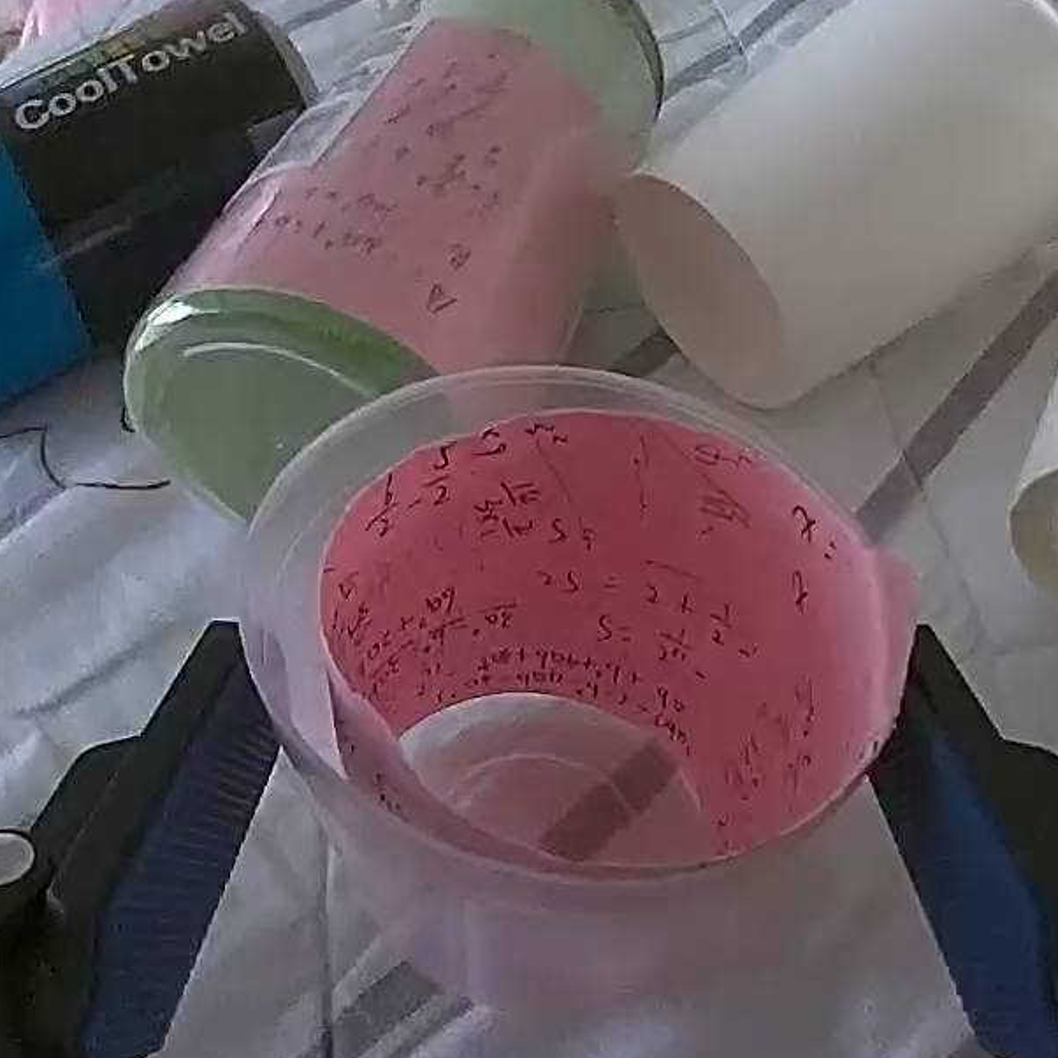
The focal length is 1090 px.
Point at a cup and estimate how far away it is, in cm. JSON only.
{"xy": [939, 130], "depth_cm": 19.0}
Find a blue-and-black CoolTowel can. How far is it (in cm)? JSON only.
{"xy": [13, 234], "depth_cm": 19.8}
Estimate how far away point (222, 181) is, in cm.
22.2
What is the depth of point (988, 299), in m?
0.23
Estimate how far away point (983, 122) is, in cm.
19.1
